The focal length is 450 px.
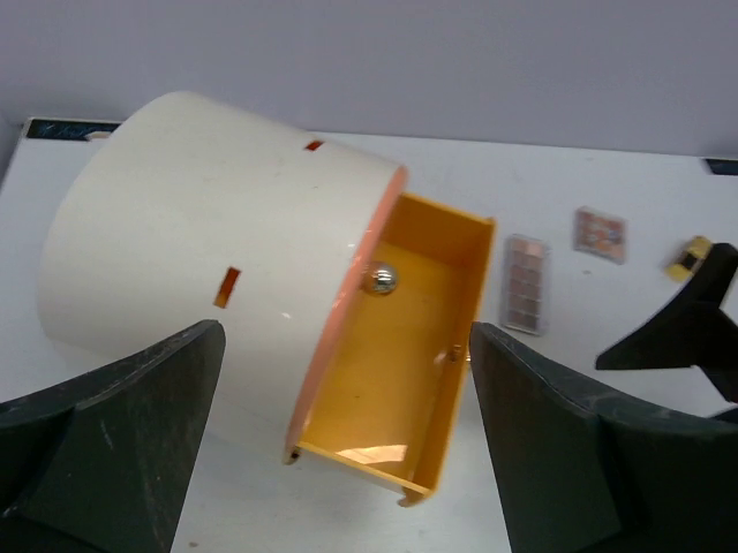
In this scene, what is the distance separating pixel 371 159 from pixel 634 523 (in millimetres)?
265

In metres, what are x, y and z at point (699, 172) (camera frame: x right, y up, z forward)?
(0.529, 0.170, 0.698)

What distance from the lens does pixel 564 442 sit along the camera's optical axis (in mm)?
81

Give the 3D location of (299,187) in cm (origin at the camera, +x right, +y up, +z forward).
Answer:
(-3.5, 5.4, 26.1)

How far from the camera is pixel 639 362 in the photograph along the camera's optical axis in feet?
1.150

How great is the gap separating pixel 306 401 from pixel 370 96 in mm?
454

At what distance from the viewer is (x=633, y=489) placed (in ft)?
0.200

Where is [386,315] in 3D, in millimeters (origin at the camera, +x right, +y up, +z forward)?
(23, -30, 399)

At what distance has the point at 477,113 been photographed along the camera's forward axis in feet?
2.033

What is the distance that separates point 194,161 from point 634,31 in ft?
1.777

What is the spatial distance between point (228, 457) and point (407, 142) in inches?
18.27

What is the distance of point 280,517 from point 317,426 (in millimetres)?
118

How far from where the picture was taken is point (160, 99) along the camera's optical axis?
0.958 feet

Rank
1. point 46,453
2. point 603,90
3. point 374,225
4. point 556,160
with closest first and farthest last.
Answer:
point 46,453, point 374,225, point 603,90, point 556,160

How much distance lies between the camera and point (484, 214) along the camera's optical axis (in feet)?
1.961

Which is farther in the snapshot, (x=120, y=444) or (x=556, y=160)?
(x=556, y=160)

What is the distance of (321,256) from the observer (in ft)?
0.795

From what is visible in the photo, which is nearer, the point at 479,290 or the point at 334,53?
the point at 479,290

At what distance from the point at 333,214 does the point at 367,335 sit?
15.9 centimetres

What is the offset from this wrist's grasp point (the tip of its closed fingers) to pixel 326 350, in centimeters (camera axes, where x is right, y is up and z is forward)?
(-1.3, -2.1, 9.3)

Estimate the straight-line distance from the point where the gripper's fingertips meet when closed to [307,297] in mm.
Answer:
90

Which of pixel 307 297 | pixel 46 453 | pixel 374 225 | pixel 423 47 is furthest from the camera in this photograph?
pixel 423 47

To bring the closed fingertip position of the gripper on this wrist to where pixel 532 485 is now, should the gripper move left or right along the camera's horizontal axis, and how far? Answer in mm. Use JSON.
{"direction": "right", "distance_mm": 42}

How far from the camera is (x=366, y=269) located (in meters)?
0.285

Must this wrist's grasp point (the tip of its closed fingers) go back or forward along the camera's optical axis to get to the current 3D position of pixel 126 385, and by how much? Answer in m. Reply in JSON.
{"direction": "back", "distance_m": 0.059}

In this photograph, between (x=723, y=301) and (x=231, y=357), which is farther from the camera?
(x=723, y=301)

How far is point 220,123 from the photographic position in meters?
0.286
